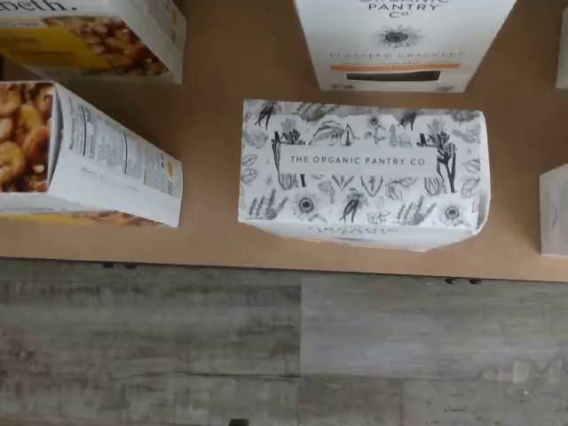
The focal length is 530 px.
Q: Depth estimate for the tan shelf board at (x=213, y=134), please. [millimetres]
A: Looks like 468 millimetres.
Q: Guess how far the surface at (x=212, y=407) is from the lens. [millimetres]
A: I'd say 519 millimetres.
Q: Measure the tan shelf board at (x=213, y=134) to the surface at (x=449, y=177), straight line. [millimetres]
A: I get 263 millimetres.
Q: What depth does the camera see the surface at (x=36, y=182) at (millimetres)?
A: 265 millimetres, roughly.
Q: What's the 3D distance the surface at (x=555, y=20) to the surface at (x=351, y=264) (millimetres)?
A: roughly 262 millimetres
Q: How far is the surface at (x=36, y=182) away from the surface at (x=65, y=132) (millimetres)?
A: About 29 millimetres, straight-line.
